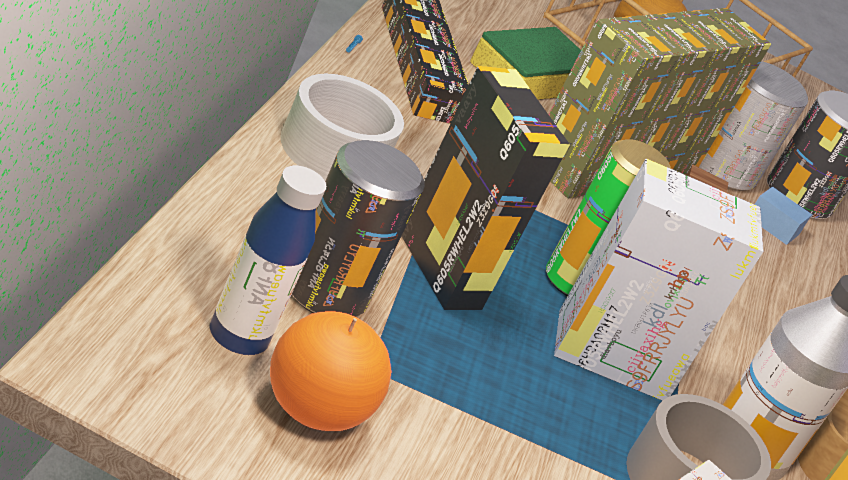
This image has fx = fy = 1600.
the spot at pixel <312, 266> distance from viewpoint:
4 ft
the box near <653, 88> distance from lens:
5 ft
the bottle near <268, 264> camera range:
3 ft
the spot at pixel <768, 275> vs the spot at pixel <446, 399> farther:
The spot at pixel <768, 275>
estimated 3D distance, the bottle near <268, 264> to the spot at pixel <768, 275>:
2 ft
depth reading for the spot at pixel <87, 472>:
6 ft
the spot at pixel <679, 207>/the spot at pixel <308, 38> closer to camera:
The spot at pixel <679, 207>
